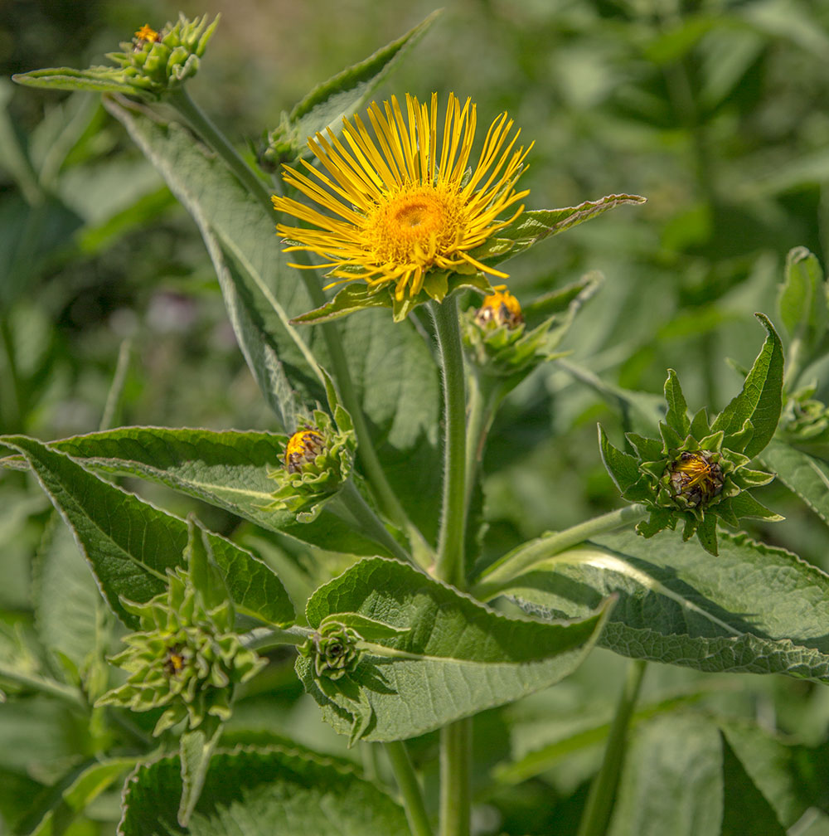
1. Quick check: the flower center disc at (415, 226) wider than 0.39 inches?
yes
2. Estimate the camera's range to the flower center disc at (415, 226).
13.6 inches
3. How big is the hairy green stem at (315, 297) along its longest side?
5.9 inches
